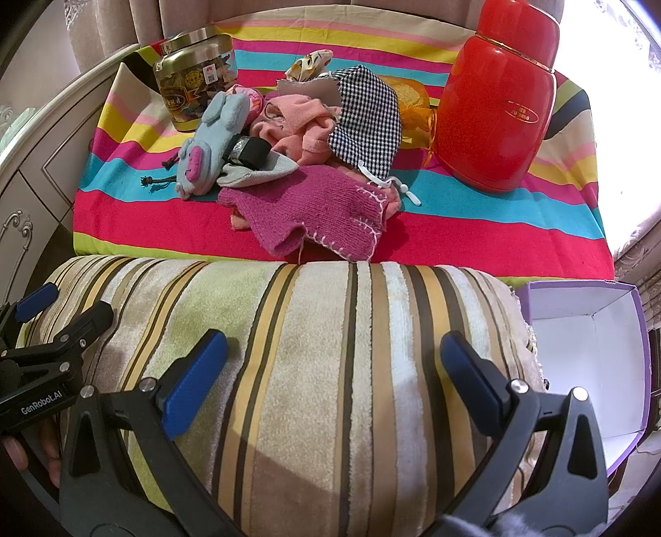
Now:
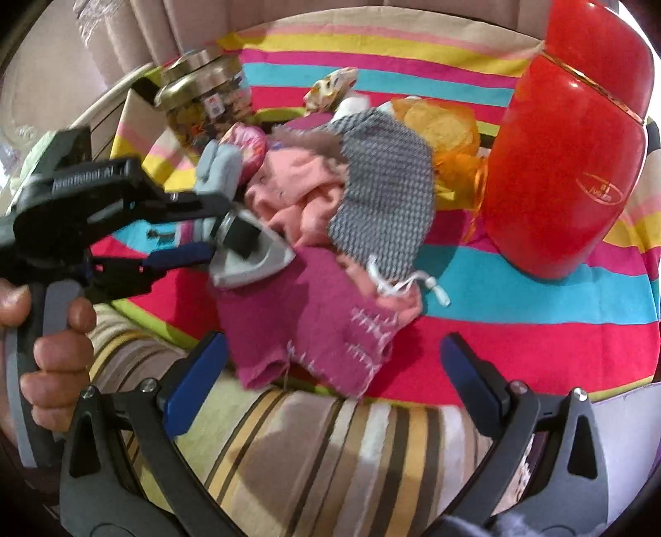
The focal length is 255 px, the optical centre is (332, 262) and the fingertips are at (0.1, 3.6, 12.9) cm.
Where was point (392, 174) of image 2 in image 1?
[372, 107]
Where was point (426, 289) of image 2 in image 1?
[401, 193]
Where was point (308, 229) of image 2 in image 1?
[307, 148]
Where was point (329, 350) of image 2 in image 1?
[338, 224]
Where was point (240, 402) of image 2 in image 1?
[267, 267]
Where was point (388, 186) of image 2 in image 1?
[369, 115]
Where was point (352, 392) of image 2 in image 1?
[361, 255]
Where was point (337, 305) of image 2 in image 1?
[342, 188]
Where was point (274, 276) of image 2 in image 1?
[283, 179]
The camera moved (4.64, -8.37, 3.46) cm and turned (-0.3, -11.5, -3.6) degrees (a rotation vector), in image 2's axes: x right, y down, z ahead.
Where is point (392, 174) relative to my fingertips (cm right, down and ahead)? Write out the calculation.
Match in image 1: (372, 107)
Lens distortion: too large to triangulate
Depth by eye ≈ 15.6 cm
Right of the camera ≈ 3.9 cm
Down from the camera ≈ -5.7 cm
Offset = (right, down, depth) - fingertips = (3.9, -5.7, 15.6) - (0.1, 3.6, 12.9) = (3.8, -9.3, 2.7) cm
Between the fingers? no
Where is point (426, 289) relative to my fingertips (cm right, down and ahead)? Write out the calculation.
Match in image 1: (401, 193)
Lens distortion: small
Without the rotation = (401, 193) rotated by (0.3, 11.5, 3.6) degrees = (465, 192)
Shift in y = 192 - 289 = -97 px
Pixels from centre = 192 - 262 = -70 px
Depth = (focal length · move down - pixels from centre · move ahead) / shift = (255 · (-8.37) - (-70) · 3.46) / (-97) = (-2134.35 - (-242.2)) / (-97) = -1892.15 / (-97) = 19.5 cm
Right of the camera ≈ 7.5 cm
Down from the camera ≈ 2.2 cm
Offset = (right, down, depth) - fingertips = (7.5, 2.2, 19.5) - (0.1, 3.6, 12.9) = (7.4, -1.4, 6.6) cm
Between the fingers? no
